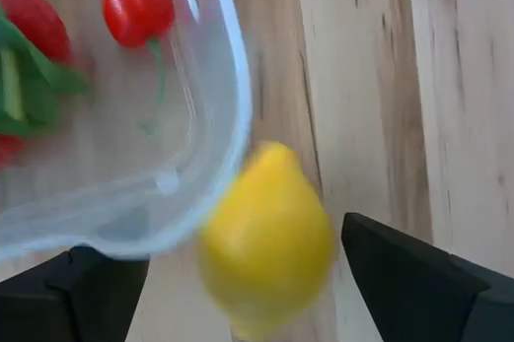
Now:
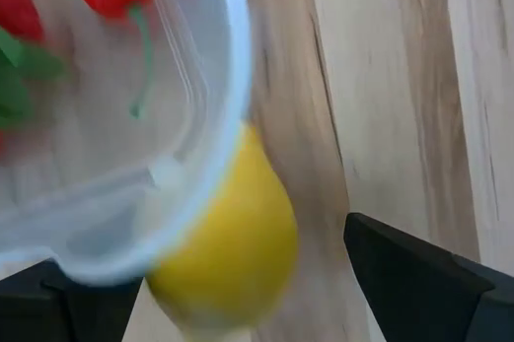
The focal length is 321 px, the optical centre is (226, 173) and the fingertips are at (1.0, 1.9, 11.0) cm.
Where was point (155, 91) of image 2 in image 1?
[163, 113]
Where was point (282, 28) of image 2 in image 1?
[276, 65]
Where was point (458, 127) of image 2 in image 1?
[421, 159]
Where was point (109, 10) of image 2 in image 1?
[130, 41]
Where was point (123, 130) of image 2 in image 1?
[132, 143]
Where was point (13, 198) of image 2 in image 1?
[29, 195]
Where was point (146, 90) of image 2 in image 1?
[156, 113]
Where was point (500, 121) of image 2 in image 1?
[456, 155]
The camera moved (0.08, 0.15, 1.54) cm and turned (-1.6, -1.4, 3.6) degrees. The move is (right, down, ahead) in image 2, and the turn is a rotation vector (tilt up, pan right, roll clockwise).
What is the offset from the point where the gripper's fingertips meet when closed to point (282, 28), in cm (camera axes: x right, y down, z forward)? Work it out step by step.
In image 1: (276, 65)
Lens distortion: small
Corrected for the turn = (276, 65) rotated by (1.6, 1.4, -3.6) degrees = (277, 51)
Parallax in y = 51 - 28 = 23 px
Pixels from centre = 51 - 173 = -122 px
Depth = (focal length * move down - pixels from centre * move ahead) / parallax = (321 * 0.15 - (-122) * 1.54) / 23 = (48.15 - (-187.88)) / 23 = 236.03 / 23 = 10.3 cm
Right of the camera = (x - centre x) * depth / focal length = (282 - 226) * 10.3 / 321 = 1.8 cm
Down from the camera = (y - centre y) * depth / focal length = (28 - 173) * 10.3 / 321 = -4.7 cm
Offset = (right, down, depth) - fingertips = (1.8, -4.7, 10.3) - (1.0, 1.9, 11.0) = (0.8, -6.6, -0.7) cm
Would the fingertips close on that exact spot? no
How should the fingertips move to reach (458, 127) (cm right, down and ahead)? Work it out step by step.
In image 1: (421, 159)
Lens distortion: small
Corrected for the turn = (421, 159) rotated by (1.6, 1.4, -3.6) degrees = (431, 137)
Parallax in x = 431 - 458 = -27 px
Pixels from centre = 431 - 226 = 205 px
Depth = (focal length * move right - pixels from centre * move ahead) / parallax = (321 * 0.08 - 205 * 1.54) / (-27) = (25.68 - 315.7) / (-27) = -290.02 / (-27) = 10.7 cm
Right of the camera = (x - centre x) * depth / focal length = (458 - 226) * 10.7 / 321 = 7.7 cm
Down from the camera = (y - centre y) * depth / focal length = (127 - 173) * 10.7 / 321 = -1.5 cm
Offset = (right, down, depth) - fingertips = (7.7, -1.5, 10.7) - (1.0, 1.9, 11.0) = (6.7, -3.4, -0.3) cm
Would the fingertips close on that exact spot? no
